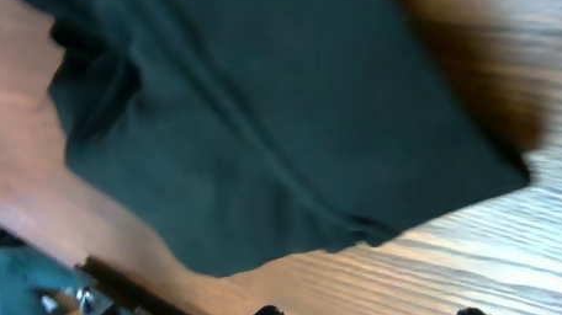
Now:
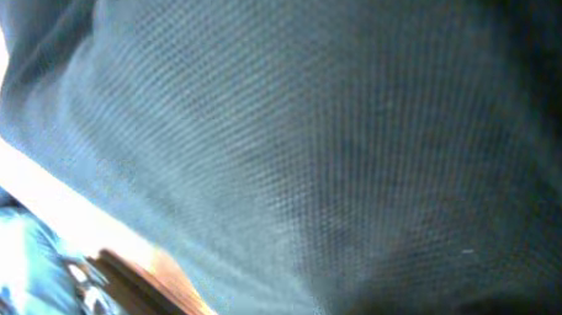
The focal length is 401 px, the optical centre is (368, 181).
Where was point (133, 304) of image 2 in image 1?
[121, 296]
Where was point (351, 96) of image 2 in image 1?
[240, 138]
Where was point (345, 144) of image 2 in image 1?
[240, 158]
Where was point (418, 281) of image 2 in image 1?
[282, 219]
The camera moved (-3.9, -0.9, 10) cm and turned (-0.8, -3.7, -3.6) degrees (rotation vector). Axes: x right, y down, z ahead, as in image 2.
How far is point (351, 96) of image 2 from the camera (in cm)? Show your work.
In image 1: (240, 138)
Lens distortion: small
Without the rotation = (240, 138) rotated by (0.8, 3.7, 3.6) degrees = (271, 126)
Disparity in x = 271 - 351 = -80 px
Pixels from centre = 271 - 368 = -97 px
Depth = (focal length · move right - pixels from centre · move ahead) / disparity = (401 · (-3.9) - (-97) · 10) / (-80) = (-1563.9 - (-970)) / (-80) = -593.9 / (-80) = 7.4 cm
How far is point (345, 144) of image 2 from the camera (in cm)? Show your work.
In image 1: (240, 158)
Lens distortion: small
Without the rotation = (240, 158) rotated by (0.8, 3.7, 3.6) degrees = (270, 146)
Disparity in x = 270 - 345 = -75 px
Pixels from centre = 270 - 368 = -98 px
Depth = (focal length · move right - pixels from centre · move ahead) / disparity = (401 · (-3.9) - (-98) · 10) / (-75) = (-1563.9 - (-980)) / (-75) = -583.9 / (-75) = 7.8 cm
